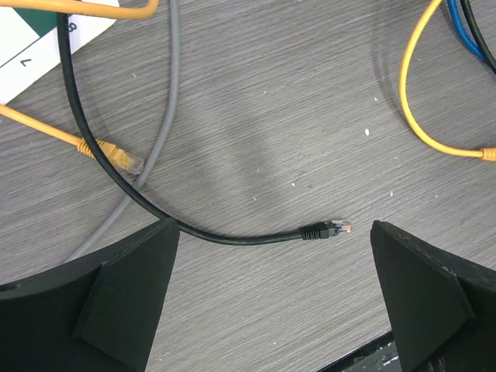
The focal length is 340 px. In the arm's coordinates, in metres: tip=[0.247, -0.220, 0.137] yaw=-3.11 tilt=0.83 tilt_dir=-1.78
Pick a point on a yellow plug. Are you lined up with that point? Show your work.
Yellow plug: pixel (495, 154)
Spot straight below the gripper: (235, 198)
Gap right in the picture ≈ 0.250 m
Gap up in the picture ≈ 0.036 m
Picture right, in the arm's axes = (cos(yaw), sin(yaw)) = (cos(-3.11), sin(-3.11)) = (-1.000, -0.032)
Picture up, in the arm's axes = (-sin(yaw), cos(yaw)) = (0.032, -1.000)
Move = gap right × picture right + gap up × picture up = 0.250 × (-1.000, -0.032) + 0.036 × (0.032, -1.000) = (-0.249, -0.044) m
Goal = tip + move = (0.247, -0.220) + (-0.249, -0.044) = (-0.002, -0.264) m
Length of the move = √((-0.249)² + (-0.044)²) = 0.253 m
Lined up (within 0.02 m)? 0.253 ≥ 0.02, so no
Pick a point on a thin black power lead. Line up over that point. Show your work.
Thin black power lead: pixel (322, 230)
Spot straight below the gripper: (235, 198)
Gap right in the picture ≈ 0.070 m
Gap up in the picture ≈ -0.028 m
Picture right, in the arm's axes = (cos(yaw), sin(yaw)) = (cos(-3.11), sin(-3.11)) = (-1.000, -0.032)
Picture up, in the arm's axes = (-sin(yaw), cos(yaw)) = (0.032, -1.000)
Move = gap right × picture right + gap up × picture up = 0.070 × (-1.000, -0.032) + (-0.028) × (0.032, -1.000) = (-0.071, 0.026) m
Goal = tip + move = (0.247, -0.220) + (-0.071, 0.026) = (0.176, -0.194) m
Length of the move = √((-0.071)² + 0.026²) = 0.076 m
Lined up to begin with (within 0.02 m)? 0.076 ≥ 0.02, so no
